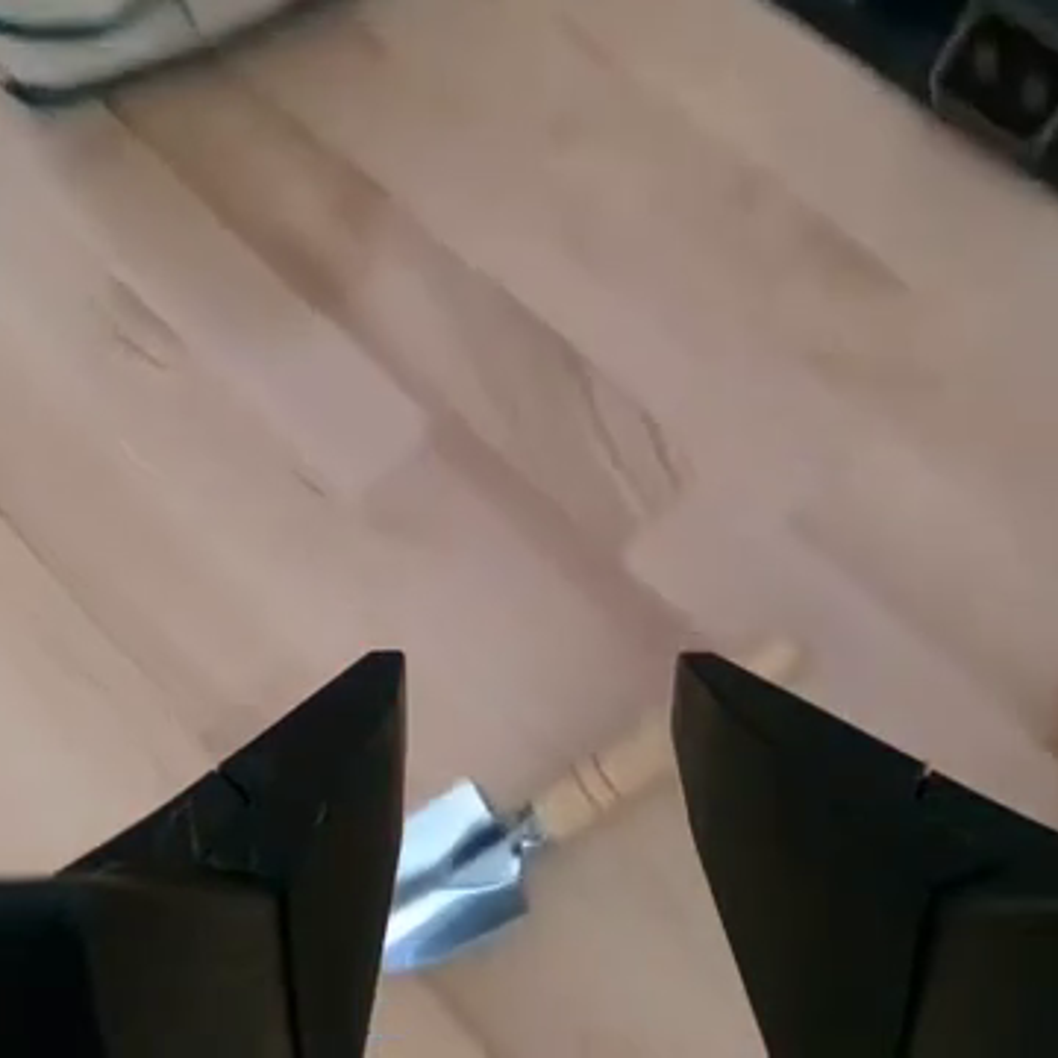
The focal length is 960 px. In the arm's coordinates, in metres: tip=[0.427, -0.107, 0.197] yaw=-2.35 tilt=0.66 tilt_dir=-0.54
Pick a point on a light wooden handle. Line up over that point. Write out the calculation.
Light wooden handle: pixel (630, 768)
Going straight down, the gripper lands at: (610, 774)
Offset right in the picture ≈ 0.006 m
Offset up in the picture ≈ 0.002 m
Picture right, in the arm's axes = (cos(yaw), sin(yaw)) = (cos(-2.35), sin(-2.35)) = (-0.703, -0.711)
Picture up, in the arm's axes = (-sin(yaw), cos(yaw)) = (0.711, -0.703)
Move = offset right × picture right + offset up × picture up = 0.006 × (-0.703, -0.711) + 0.002 × (0.711, -0.703) = (-0.003, -0.006) m
Goal = tip + move = (0.427, -0.107) + (-0.003, -0.006) = (0.424, -0.113) m
Distance to move = √((-0.003)² + (-0.006)²) = 0.007 m
Lined up before the move (within 0.02 m)? 0.007 < 0.02, so yes
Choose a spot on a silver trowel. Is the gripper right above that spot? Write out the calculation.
Silver trowel: pixel (468, 877)
Going straight down, the gripper lands at: (610, 774)
Offset right in the picture ≈ -0.043 m
Offset up in the picture ≈ -0.030 m
Picture right, in the arm's axes = (cos(yaw), sin(yaw)) = (cos(-2.35), sin(-2.35)) = (-0.703, -0.711)
Picture up, in the arm's axes = (-sin(yaw), cos(yaw)) = (0.711, -0.703)
Move = offset right × picture right + offset up × picture up = -0.043 × (-0.703, -0.711) + (-0.030) × (0.711, -0.703) = (0.009, 0.052) m
Goal = tip + move = (0.427, -0.107) + (0.009, 0.052) = (0.436, -0.055) m
Distance to move = √(0.009² + 0.052²) = 0.053 m
Lined up (within 0.02 m)? 0.053 ≥ 0.02, so no
